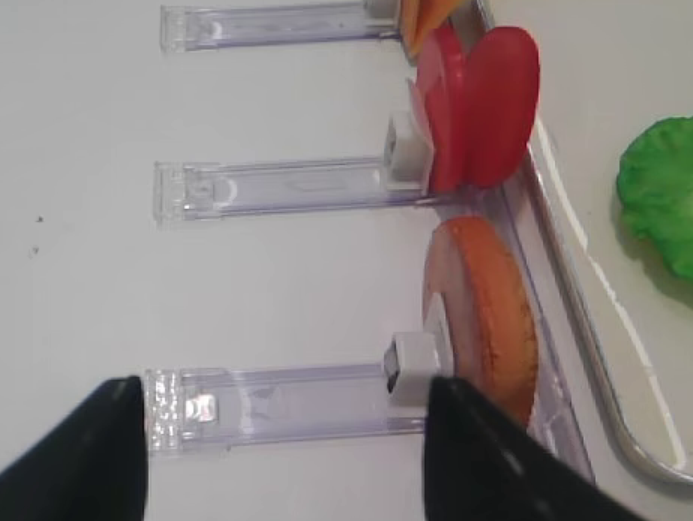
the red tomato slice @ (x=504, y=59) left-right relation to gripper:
Right
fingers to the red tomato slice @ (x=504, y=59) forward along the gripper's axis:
0.226 m
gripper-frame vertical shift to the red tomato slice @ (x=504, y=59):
Up: 0.024 m
